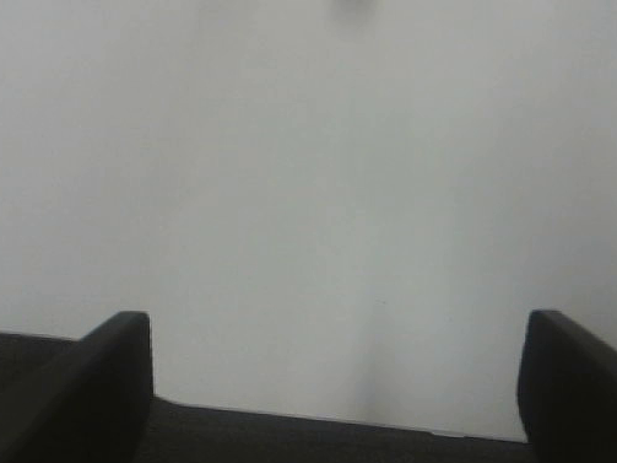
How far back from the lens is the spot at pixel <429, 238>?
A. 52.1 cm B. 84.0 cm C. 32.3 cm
C

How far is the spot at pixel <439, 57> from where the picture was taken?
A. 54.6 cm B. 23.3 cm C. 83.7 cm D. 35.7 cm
D

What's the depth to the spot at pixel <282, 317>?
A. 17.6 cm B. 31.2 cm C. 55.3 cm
B

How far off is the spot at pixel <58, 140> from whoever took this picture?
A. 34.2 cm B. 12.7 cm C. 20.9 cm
A

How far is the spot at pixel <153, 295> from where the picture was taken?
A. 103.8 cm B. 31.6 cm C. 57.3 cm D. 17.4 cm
B

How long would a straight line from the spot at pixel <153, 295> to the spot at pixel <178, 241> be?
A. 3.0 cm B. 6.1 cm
A

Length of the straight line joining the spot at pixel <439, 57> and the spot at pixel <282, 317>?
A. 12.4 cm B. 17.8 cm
B

